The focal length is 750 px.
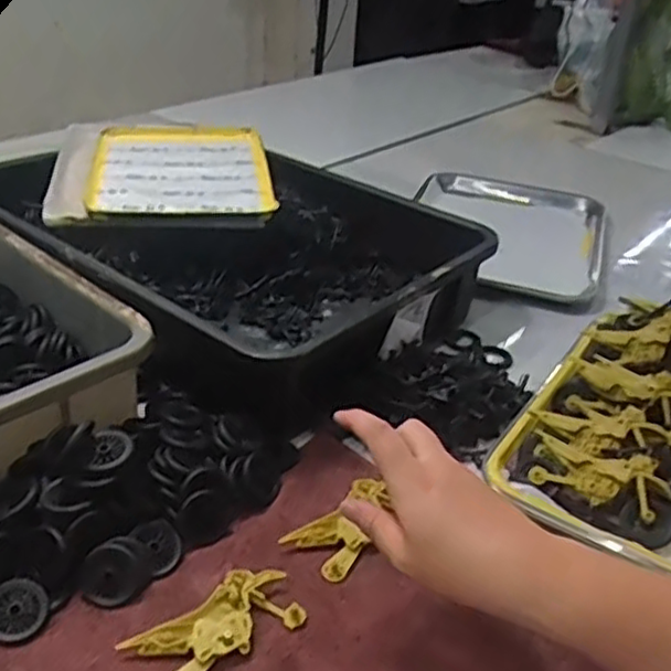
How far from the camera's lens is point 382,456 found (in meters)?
0.43

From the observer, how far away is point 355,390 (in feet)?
2.09

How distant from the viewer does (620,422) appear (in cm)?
60.3

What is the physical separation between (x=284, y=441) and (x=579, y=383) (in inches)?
10.57

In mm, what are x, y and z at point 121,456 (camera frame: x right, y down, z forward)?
(-144, 81, 503)

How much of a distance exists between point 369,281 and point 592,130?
92.4cm

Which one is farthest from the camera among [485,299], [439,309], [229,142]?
[229,142]

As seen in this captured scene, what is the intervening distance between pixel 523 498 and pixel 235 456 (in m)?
0.22

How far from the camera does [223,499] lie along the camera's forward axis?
1.776 ft

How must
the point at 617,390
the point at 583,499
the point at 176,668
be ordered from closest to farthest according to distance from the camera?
the point at 176,668 → the point at 583,499 → the point at 617,390

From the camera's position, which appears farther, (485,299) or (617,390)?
(485,299)

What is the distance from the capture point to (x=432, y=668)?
45.7cm

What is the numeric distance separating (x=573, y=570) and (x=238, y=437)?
0.916 ft

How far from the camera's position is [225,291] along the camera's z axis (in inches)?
32.32

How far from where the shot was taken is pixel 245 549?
522 mm

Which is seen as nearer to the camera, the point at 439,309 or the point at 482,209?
the point at 439,309

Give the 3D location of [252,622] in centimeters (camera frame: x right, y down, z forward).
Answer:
(-5.2, 17.9, 46.5)

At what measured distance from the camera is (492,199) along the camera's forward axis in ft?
3.81

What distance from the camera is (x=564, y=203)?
3.640 feet

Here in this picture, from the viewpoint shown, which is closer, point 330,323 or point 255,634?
point 255,634

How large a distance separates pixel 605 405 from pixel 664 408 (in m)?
0.05

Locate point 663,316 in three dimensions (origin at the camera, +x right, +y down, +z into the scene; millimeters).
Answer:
(319, -19, 731)

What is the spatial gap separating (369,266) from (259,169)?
176mm
